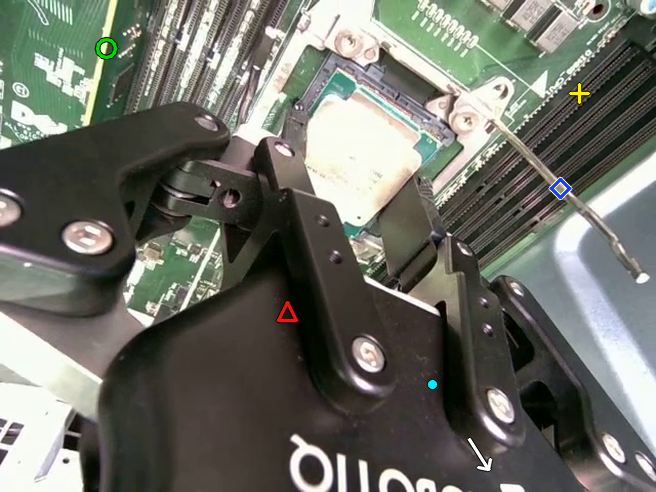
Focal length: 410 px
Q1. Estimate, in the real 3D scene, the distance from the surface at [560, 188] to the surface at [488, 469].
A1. 70 millimetres

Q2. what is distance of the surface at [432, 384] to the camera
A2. 79 millimetres

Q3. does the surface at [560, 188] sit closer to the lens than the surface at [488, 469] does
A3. no

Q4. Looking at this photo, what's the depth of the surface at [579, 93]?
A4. 131 millimetres

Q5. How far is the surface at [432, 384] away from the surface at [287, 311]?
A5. 32 millimetres

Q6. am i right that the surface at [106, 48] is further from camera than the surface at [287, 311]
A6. yes

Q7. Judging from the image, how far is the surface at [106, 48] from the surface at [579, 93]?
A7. 140 millimetres

